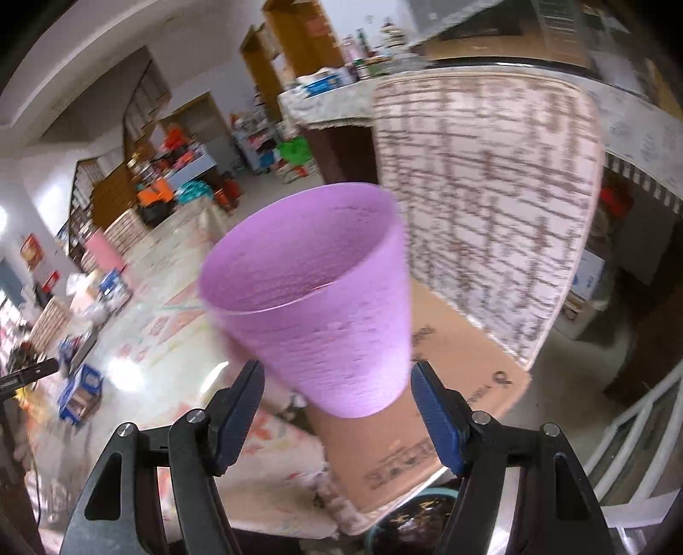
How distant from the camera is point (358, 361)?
230mm

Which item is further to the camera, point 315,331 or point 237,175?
point 237,175

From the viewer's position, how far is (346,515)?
30.2 centimetres

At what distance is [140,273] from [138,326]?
231 millimetres

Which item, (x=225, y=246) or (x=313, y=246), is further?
(x=313, y=246)

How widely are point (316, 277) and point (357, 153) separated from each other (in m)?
1.323

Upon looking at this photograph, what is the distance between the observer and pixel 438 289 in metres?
0.526

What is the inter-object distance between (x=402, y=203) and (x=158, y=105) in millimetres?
5351

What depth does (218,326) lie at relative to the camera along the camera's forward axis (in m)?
0.227

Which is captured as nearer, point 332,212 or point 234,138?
point 332,212

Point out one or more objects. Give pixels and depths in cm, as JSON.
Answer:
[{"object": "brown cardboard box", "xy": [388, 445], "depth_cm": 30.5}]

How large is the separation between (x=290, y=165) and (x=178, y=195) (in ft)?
4.531

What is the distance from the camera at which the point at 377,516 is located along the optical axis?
284 millimetres

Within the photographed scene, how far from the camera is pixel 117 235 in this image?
866mm

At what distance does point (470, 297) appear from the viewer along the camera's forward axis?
0.447 metres

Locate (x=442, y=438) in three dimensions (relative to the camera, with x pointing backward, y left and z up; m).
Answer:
(-0.073, -0.035, -0.048)

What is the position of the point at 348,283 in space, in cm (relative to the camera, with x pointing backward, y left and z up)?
(-16.7, -0.7, 0.7)

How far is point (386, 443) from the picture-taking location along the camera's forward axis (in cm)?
30.6
